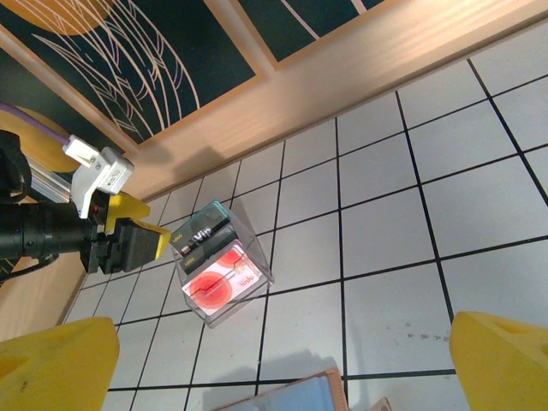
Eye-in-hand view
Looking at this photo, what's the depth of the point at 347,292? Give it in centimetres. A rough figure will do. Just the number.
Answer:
36
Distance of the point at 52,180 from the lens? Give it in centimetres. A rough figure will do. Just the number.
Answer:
80
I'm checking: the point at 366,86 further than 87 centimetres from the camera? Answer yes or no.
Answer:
no
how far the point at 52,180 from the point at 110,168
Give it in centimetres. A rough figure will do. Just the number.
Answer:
57
